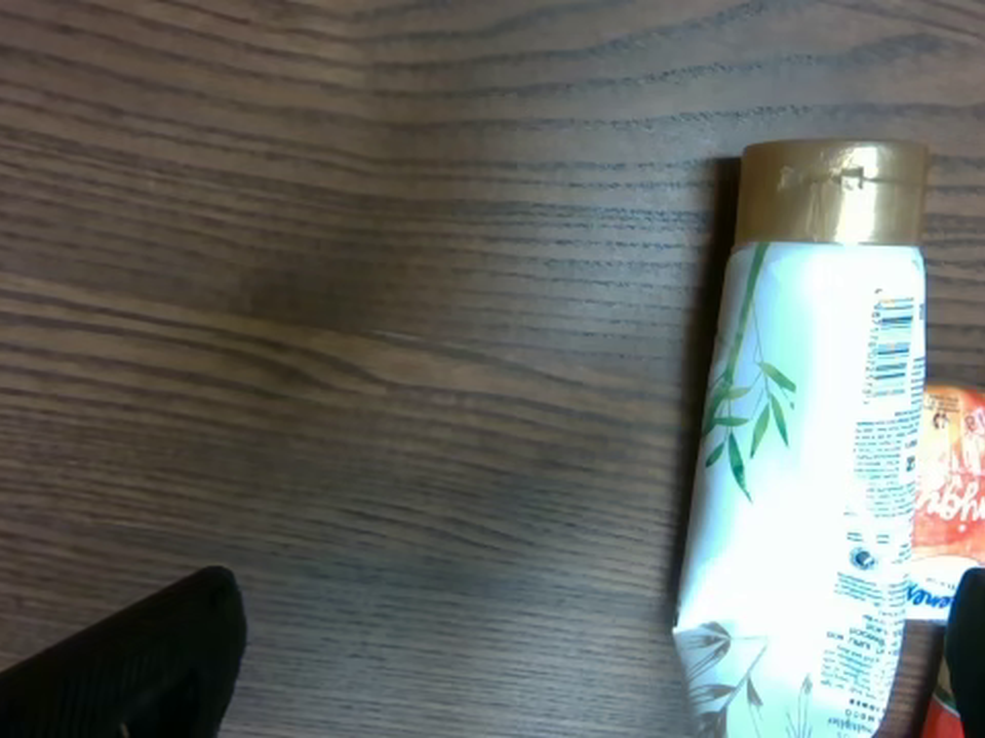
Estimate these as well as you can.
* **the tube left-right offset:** 59 mm right.
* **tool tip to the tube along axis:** 78 mm.
